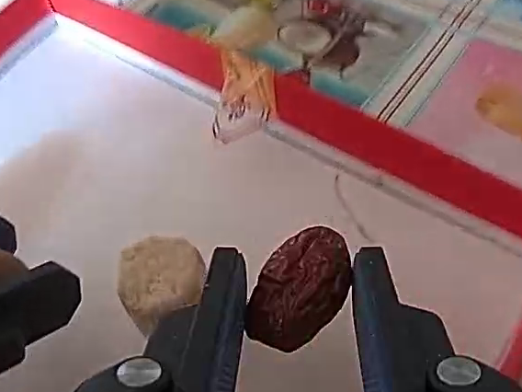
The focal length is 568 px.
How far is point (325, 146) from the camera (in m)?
0.193
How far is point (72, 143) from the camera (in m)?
0.215
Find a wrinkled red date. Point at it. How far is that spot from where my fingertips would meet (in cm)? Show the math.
Where the fingertips would meet: at (302, 273), depth ≈ 12.9 cm
Wrinkled red date: at (300, 306), depth ≈ 11.1 cm
Ahead = object depth - fingertip depth = 11.1 - 12.9 = -1.8 cm
Right of the fingertips ≈ 0.0 cm
Down from the fingertips ≈ 0.2 cm
Total distance = √(ahead² + right² + down²) = √((-1.8)² + 0.0² + 0.2²) = 1.8 cm
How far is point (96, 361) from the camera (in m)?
0.155
